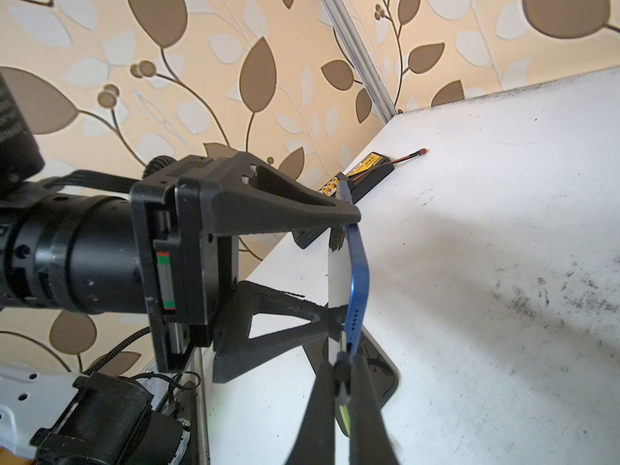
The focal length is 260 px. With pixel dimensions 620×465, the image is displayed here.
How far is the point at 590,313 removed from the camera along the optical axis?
18.0 centimetres

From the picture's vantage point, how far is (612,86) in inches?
11.70

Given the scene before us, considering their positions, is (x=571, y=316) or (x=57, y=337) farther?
(x=57, y=337)

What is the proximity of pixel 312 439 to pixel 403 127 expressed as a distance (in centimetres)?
67.7

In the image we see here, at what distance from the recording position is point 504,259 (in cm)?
25.1

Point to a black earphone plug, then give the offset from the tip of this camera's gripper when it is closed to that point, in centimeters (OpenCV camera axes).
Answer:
(342,382), offset (0.0, -0.3, -1.0)

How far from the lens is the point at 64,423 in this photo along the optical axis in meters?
0.302

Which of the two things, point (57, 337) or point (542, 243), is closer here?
point (542, 243)

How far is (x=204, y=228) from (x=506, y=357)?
243mm

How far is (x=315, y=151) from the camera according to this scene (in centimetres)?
71.7

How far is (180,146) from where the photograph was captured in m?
0.589

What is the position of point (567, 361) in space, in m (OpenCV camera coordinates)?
(0.189, 0.088, 0.174)

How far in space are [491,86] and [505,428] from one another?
55.4 centimetres

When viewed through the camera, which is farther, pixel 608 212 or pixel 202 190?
pixel 608 212

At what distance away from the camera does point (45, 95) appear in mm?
492

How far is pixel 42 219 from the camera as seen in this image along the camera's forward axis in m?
0.146

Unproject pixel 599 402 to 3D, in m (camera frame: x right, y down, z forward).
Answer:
(0.188, 0.103, 0.152)

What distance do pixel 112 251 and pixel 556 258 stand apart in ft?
1.103
